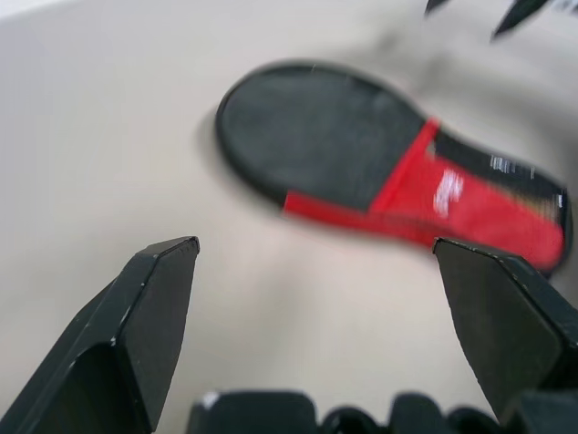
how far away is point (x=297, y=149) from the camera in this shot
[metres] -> The depth is 0.276 metres.
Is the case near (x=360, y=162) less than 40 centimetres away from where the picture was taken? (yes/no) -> yes
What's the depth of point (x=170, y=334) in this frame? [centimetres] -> I'd say 7.7 centimetres.
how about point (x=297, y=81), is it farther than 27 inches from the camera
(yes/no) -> no
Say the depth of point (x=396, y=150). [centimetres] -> Its depth is about 28.8 centimetres.
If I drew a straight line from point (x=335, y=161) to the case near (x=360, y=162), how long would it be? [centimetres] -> The distance is about 2.0 centimetres.
